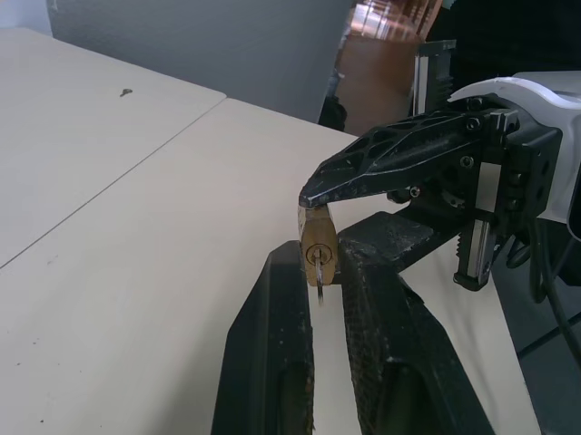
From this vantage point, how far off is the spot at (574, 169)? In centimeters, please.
13.7 centimetres
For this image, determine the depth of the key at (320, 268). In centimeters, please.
10.2 centimetres
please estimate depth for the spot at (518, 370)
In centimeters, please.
28.1 centimetres
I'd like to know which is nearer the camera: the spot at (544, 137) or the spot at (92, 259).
the spot at (544, 137)
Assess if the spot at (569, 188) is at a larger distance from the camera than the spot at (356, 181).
yep
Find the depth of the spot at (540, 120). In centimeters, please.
13.7 centimetres
